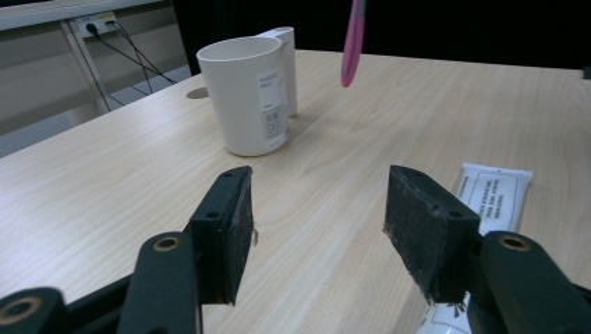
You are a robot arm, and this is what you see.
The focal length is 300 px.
Sweeping your eyes across from the right edge, would the tube be seen before or after the midpoint? Format: JSON
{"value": "before"}

To make the tube bump the cup by a sideways shove, should the shove go leftward or rightward, as the camera sees it? Format: JSON
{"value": "leftward"}

